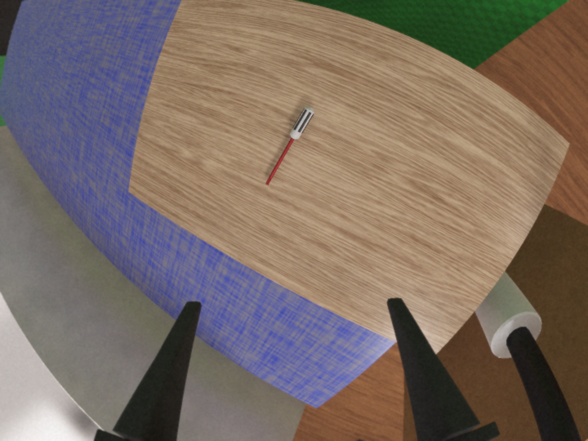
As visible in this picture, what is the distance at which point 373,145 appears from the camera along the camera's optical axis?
0.928 feet

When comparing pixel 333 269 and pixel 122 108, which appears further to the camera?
pixel 122 108

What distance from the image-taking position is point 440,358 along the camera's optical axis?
20.90 inches

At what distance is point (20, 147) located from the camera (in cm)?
58.3

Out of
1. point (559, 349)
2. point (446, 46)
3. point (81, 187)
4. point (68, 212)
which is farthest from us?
point (446, 46)

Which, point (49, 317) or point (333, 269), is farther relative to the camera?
point (49, 317)

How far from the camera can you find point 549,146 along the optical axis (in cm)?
20.9

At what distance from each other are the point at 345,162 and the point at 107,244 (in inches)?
20.72

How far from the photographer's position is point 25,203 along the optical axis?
0.56 metres

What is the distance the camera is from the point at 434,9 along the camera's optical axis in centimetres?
50.9

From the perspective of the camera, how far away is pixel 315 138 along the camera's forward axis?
30.0 cm

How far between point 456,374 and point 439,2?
0.92 metres

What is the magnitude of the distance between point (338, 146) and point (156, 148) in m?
0.28

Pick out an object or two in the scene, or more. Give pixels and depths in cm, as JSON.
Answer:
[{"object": "screwdriver", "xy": [294, 135], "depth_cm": 29.4}]

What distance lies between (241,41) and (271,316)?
400 millimetres

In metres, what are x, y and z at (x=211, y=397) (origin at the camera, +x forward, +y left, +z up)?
(0.461, 0.177, -0.377)

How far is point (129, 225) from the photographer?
445 mm

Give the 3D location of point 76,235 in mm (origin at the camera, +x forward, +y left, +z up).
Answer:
(613, 655, -45)
